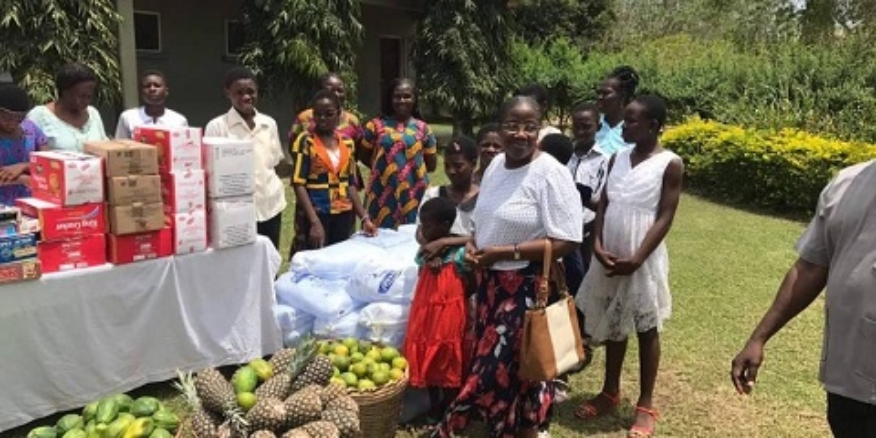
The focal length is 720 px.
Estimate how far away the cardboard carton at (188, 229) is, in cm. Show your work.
Opposite edges: (187, 212), (187, 253)
Physical size ≈ 22.7 cm
Size in the image = 253 − 212 = 41 px
Distance from the camera = focal length × physical size / size in the image = 720 × 22.7 / 41 = 398.6 cm
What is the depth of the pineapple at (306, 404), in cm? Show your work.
Opposite edges: (320, 386), (288, 428)
Physical size ≈ 19.2 cm
Size in the image = √((320 − 288)² + (428 − 386)²) = 53 px
Distance from the camera = focal length × physical size / size in the image = 720 × 19.2 / 53 = 260.8 cm
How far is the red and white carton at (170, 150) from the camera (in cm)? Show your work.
Opposite edges: (132, 139), (202, 139)
Physical size ≈ 36.8 cm
Size in the image = 202 − 132 = 70 px
Distance from the camera = focal length × physical size / size in the image = 720 × 36.8 / 70 = 378.5 cm
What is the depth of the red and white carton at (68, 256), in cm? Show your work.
Opposite edges: (38, 258), (106, 248)
Physical size ≈ 33.9 cm
Size in the image = √((106 − 38)² + (258 − 248)²) = 69 px
Distance from the camera = focal length × physical size / size in the image = 720 × 33.9 / 69 = 353.7 cm
